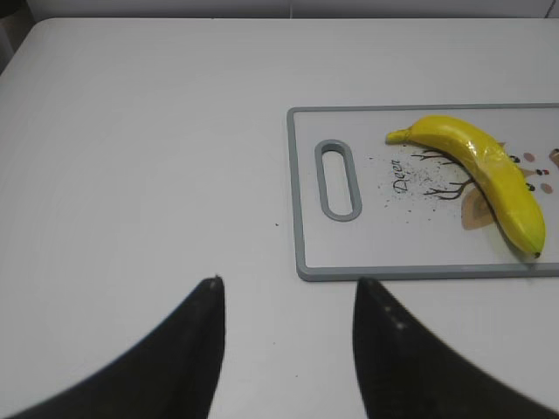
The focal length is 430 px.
**Question:** How far forward until the jaws are level with the grey-rimmed white cutting board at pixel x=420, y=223? (in mm) Digits only.
**Answer:** 268

**Question:** The distance from the gripper fingertips to the plastic banana is what? (in mm) Digits only.
**Answer:** 376

**Question:** Does the grey-rimmed white cutting board appear on the left or right relative to the tool tip?
**Answer:** right

